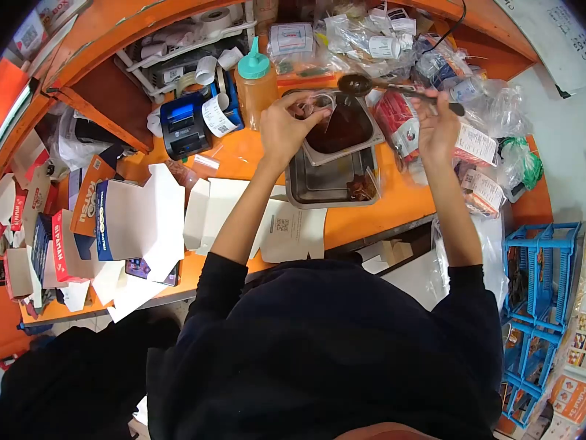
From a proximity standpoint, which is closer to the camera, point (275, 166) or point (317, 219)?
point (275, 166)

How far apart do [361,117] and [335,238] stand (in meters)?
0.288

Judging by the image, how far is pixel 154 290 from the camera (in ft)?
1.532

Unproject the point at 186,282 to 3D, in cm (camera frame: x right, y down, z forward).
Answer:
(-25.8, 14.8, 48.5)

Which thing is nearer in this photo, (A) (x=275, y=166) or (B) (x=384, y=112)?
(A) (x=275, y=166)

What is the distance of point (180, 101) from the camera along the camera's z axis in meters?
0.447

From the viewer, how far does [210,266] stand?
0.328 metres

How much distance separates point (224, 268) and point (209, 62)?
46.9 centimetres

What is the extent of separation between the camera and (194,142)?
19.17 inches

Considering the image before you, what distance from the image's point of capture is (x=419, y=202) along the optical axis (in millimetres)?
540

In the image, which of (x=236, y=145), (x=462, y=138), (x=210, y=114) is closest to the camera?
(x=462, y=138)

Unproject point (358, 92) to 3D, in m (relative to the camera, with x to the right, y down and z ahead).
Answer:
(0.109, -0.218, 0.327)

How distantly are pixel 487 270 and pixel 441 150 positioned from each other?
487mm

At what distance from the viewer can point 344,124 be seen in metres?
0.484

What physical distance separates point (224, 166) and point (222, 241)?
10.50 inches

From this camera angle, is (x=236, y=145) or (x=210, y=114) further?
(x=236, y=145)

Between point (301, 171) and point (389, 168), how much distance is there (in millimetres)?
227

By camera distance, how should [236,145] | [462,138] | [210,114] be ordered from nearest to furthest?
[462,138] < [210,114] < [236,145]

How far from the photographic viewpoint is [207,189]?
1.665ft

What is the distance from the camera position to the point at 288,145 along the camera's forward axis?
338 mm

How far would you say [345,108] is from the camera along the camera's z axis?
466mm

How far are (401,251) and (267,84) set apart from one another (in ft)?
3.070

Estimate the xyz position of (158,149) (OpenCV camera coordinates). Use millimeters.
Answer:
(-373, -197, 519)
